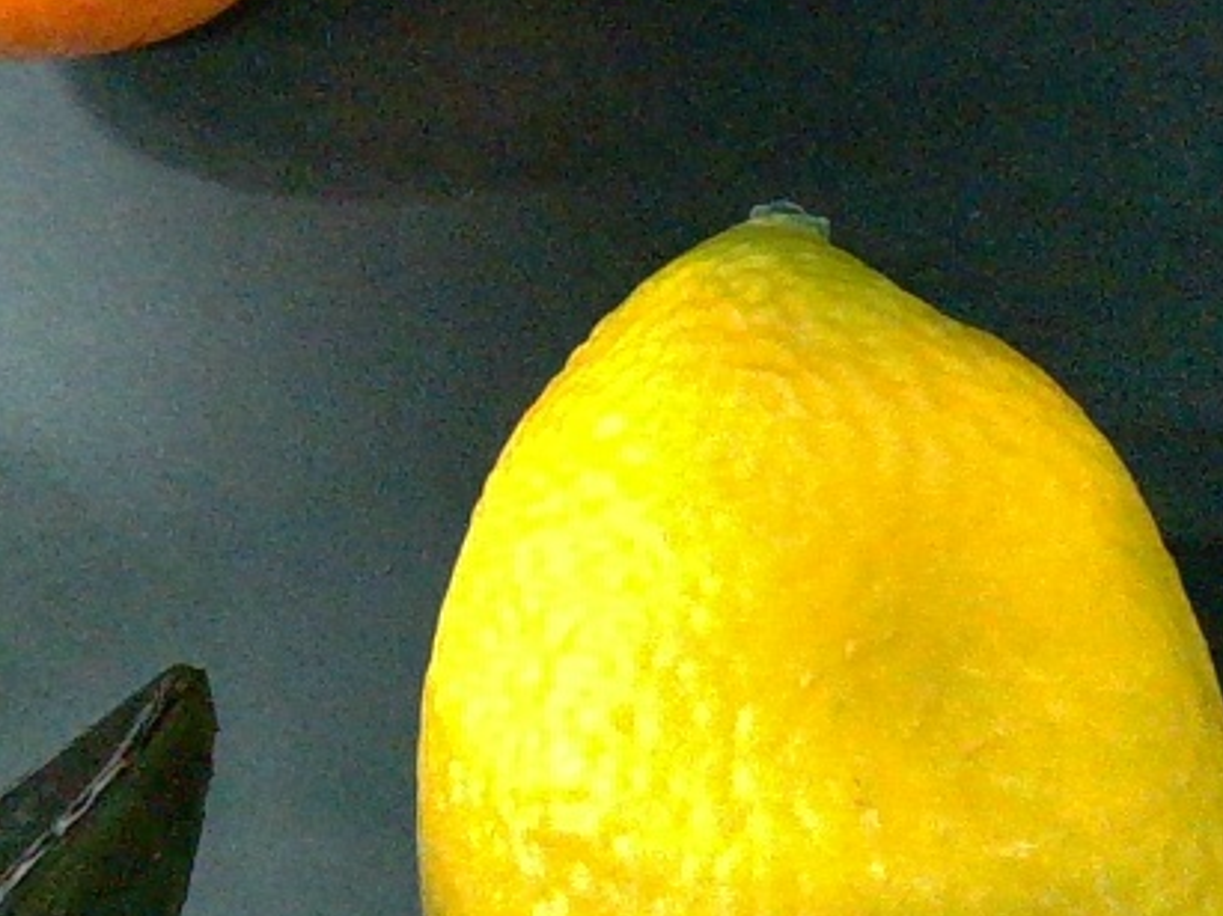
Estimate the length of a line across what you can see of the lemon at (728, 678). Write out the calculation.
Real span ≈ 5.3 cm
Endpoints: (427, 678), (1215, 678)
Span in the image = 1215 − 427 = 788 px
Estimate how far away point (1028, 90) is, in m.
0.131
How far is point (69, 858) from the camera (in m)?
0.077
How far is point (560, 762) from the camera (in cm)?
7.2
